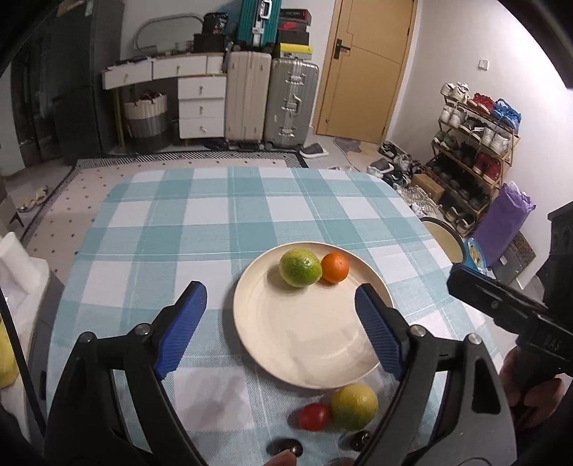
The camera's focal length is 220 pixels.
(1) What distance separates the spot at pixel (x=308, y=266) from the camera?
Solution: 28cm
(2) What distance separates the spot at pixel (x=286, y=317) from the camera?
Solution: 27cm
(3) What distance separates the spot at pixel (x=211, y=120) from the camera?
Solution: 154cm
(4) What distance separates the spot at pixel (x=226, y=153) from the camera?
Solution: 170cm
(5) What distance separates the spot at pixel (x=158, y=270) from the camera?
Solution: 29cm
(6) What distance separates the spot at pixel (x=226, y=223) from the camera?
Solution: 39cm
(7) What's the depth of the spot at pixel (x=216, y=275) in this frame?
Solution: 31cm
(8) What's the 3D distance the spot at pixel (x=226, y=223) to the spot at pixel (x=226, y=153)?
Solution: 146cm
